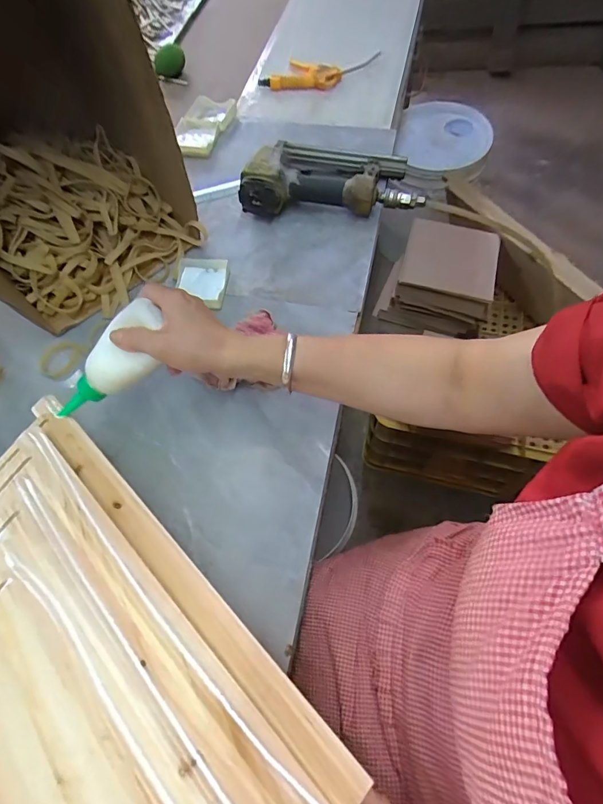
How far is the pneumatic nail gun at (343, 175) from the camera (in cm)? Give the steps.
Edge pixels: (238, 198), (425, 196)
True size ≈ 28.7 cm
Size in pixels = √((425 - 238)² + (198 - 196)²) = 187 px
Focal length ≈ 410 px
Distance = focal length · true size / size in pixels = 410 · 28.7 / 187 = 62.9 cm
